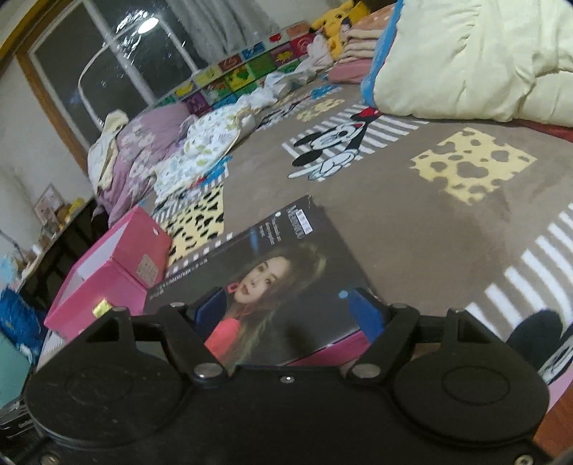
Can you tell how far the cream quilt at [465, 60] is from the camera? (Unit: inches) Leave out the unit.
10.5
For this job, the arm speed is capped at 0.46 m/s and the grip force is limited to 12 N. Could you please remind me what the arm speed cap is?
The arm speed is capped at 0.46 m/s.
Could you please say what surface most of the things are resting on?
A brown cartoon-print blanket.
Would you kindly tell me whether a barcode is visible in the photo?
Yes, there is.
closer to camera: the pink box at [114, 264] or the portrait lid at [286, 264]?
portrait lid
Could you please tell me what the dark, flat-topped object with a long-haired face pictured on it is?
It appears to be a box with a dark lid.
